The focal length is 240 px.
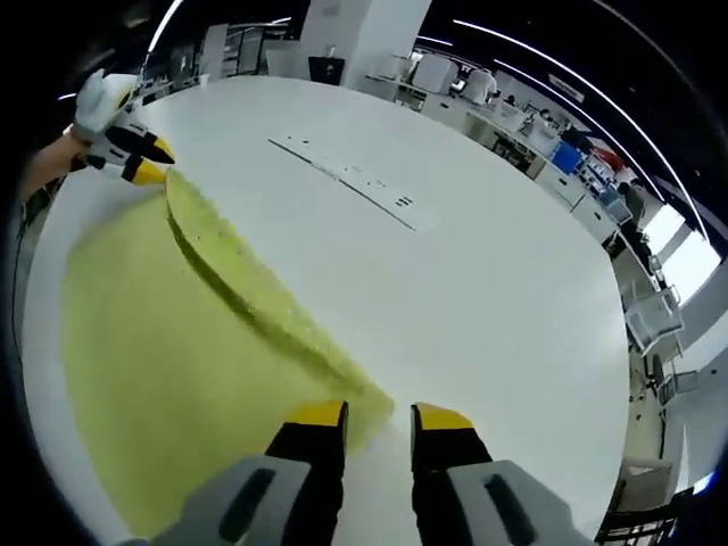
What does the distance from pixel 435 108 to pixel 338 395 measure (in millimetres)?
2234

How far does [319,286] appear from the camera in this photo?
0.17m

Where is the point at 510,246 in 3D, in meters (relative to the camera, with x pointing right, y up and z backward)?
(0.178, 0.061, -0.280)

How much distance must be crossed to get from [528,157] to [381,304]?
4473mm

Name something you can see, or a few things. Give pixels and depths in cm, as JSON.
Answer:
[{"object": "garment", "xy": [171, 330], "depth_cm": 11.9}]

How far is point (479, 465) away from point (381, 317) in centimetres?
12.6

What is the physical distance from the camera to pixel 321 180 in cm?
25.7

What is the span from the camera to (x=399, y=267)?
205 millimetres

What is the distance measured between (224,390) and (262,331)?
0.152ft

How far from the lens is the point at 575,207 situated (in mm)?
1330

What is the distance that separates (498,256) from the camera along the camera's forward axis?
0.26 meters

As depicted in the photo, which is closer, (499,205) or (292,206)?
(292,206)

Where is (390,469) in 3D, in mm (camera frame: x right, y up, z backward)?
(9, -105, -114)

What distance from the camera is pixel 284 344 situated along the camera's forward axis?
0.14 meters

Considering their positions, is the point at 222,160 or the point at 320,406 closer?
the point at 320,406

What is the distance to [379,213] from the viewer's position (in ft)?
0.80

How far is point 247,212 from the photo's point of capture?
7.91 inches

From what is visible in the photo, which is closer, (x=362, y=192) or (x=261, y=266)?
(x=261, y=266)
